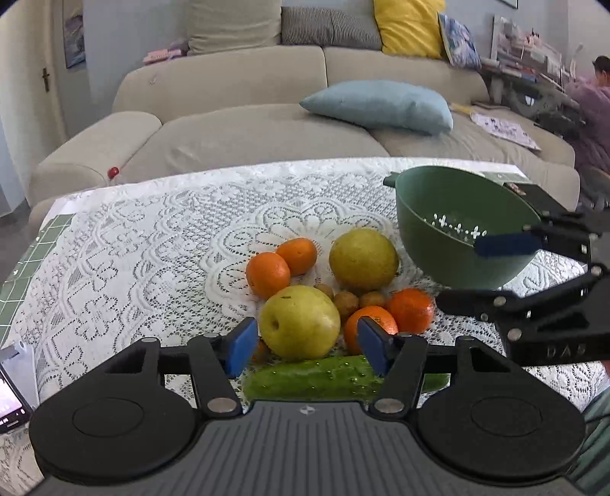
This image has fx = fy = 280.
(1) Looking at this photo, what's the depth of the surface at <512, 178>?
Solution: About 56.8 centimetres.
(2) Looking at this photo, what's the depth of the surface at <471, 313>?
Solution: About 14.6 centimetres.
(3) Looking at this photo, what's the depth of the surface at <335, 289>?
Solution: About 29.5 centimetres.
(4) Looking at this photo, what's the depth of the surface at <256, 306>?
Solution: About 27.5 centimetres.
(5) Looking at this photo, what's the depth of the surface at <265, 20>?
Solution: About 95.2 centimetres.
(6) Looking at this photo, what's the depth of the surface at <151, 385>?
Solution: About 6.2 centimetres.
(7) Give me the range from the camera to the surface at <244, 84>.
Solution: About 103.9 centimetres.
